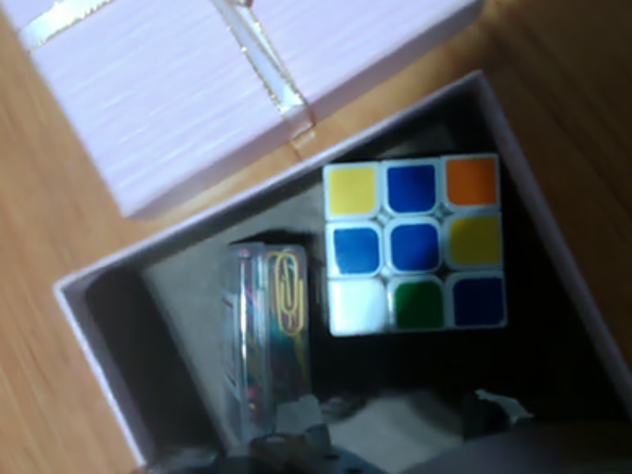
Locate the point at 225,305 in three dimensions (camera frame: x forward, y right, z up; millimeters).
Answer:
(257, -32, -24)

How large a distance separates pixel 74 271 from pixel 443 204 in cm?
15.4

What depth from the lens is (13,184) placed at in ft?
0.979

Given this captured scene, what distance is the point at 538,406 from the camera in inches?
11.35

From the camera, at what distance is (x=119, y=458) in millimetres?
296

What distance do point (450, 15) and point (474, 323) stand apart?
0.108 meters

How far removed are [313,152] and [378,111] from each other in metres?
0.030

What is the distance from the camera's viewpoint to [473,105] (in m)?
0.244

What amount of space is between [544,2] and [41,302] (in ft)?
0.761

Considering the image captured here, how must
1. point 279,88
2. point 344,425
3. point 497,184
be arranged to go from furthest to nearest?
point 344,425 → point 279,88 → point 497,184

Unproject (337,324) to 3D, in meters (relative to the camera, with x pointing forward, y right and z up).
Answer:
(0.236, 0.007, -0.028)

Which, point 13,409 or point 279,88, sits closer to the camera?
point 279,88

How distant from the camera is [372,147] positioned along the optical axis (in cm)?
25.3

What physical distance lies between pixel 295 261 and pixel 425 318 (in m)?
0.048

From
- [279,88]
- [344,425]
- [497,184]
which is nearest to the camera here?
[497,184]

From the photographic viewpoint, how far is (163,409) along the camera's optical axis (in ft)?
0.841

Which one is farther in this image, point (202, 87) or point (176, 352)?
point (176, 352)

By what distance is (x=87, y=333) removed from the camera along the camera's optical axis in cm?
22.4

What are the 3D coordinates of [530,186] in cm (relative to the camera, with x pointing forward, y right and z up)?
(21.9, 6.2, 1.5)

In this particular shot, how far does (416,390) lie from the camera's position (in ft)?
0.950

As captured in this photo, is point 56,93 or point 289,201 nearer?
point 56,93

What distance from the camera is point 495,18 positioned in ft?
0.961

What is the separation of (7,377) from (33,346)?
17mm
